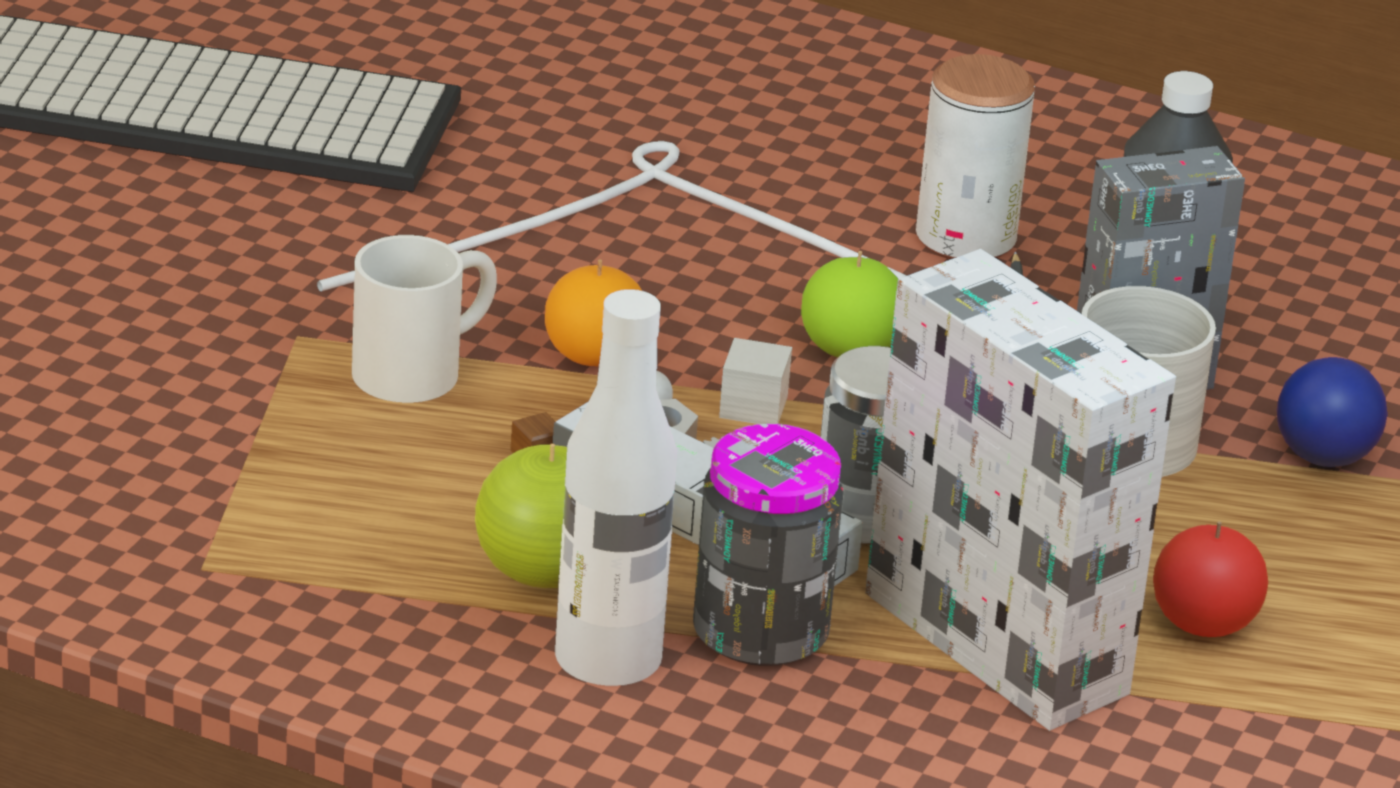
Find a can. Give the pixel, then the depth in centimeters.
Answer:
(975, 156), 288.5 centimeters

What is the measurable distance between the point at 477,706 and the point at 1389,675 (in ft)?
1.714

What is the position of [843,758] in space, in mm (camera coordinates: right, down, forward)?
(79, 200, 2474)

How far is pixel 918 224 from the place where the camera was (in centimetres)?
294.3

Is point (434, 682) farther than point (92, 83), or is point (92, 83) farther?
point (92, 83)

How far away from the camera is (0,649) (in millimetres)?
2532

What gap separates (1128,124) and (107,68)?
697 millimetres

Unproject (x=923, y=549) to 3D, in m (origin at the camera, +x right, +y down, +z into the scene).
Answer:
(0.126, 0.088, 2.547)

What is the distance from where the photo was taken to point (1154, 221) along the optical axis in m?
2.732

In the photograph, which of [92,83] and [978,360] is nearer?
[978,360]

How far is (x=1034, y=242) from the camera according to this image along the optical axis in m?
2.959

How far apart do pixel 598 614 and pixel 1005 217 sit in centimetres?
55.1

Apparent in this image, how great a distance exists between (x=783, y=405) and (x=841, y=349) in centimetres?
5.9

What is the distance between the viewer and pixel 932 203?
291.8 cm

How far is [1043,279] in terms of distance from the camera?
2919mm

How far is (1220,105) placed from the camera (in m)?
5.126

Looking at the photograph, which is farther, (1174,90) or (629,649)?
(1174,90)

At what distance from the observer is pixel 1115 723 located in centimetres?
251.7
